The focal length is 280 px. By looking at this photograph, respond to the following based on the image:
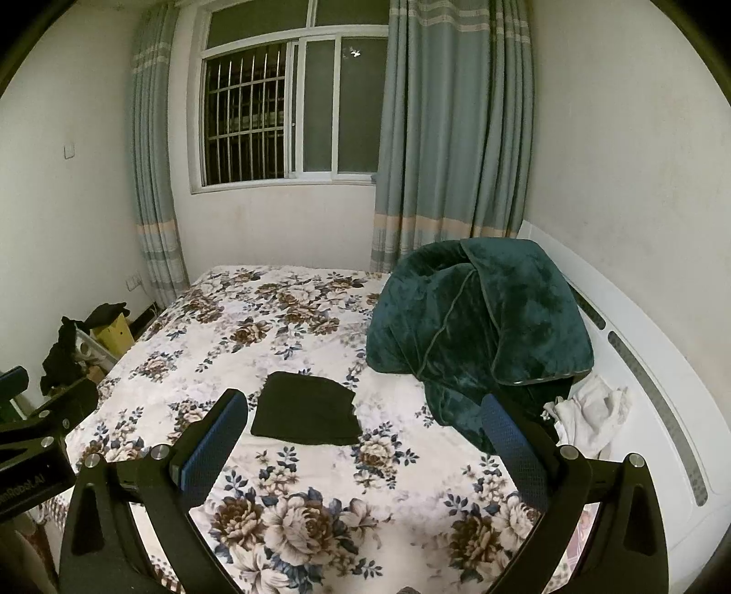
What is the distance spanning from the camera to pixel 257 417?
2.427 feet

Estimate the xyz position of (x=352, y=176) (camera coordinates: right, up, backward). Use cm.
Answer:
(-6.3, 75.5, -149.3)

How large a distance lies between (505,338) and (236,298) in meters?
1.157

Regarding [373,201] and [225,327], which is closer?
[225,327]

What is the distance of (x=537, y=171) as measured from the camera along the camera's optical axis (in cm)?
113.9

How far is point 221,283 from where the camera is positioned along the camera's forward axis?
53.89 inches

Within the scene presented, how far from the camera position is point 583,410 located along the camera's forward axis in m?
0.586

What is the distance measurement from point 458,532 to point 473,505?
0.086 meters

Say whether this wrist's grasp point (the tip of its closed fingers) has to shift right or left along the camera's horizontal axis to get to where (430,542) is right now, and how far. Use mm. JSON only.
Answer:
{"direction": "right", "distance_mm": 154}

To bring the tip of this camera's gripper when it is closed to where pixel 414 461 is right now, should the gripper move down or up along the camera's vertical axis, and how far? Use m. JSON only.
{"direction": "down", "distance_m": 0.374}

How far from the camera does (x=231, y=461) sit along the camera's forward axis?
0.607m

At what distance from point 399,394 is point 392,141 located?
3.838 feet

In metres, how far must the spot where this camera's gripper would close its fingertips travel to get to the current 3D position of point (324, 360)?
0.850

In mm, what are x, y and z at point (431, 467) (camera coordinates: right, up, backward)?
(180, -424, -638)

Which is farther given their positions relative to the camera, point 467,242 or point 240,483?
point 467,242

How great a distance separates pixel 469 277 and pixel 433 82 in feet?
3.480

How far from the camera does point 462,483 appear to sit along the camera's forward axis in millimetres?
589

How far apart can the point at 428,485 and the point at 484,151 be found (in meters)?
1.477

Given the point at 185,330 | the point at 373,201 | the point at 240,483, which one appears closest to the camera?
the point at 240,483

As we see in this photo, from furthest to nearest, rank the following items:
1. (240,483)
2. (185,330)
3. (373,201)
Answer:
(373,201) → (185,330) → (240,483)

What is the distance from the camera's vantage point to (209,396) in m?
0.773

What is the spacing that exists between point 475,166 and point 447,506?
57.29 inches

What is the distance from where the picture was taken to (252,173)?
1.635m

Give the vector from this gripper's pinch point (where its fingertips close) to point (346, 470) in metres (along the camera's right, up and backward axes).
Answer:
(-0.043, -0.386, -0.503)

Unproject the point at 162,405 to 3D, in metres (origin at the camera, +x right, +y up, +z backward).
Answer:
(-0.660, -0.326, -0.704)

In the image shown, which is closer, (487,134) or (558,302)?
(558,302)

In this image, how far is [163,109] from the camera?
44.52 inches
